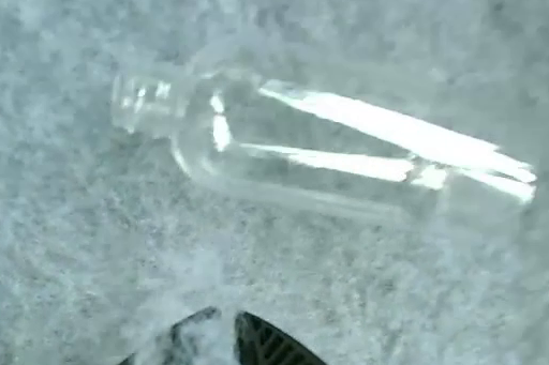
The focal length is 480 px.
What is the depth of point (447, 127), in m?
0.16
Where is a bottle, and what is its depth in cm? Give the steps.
Pixel: (294, 128)
Edges: (112, 91), (534, 171)
Size in the image = sqrt((534 - 112)^2 + (171 - 91)^2) = 430 px
True size ≈ 14.5 cm
Distance from the camera = focal length * true size / size in the image = 480 * 14.5 / 430 = 16.2 cm
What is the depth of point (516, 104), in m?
0.17
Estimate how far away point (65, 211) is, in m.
0.15
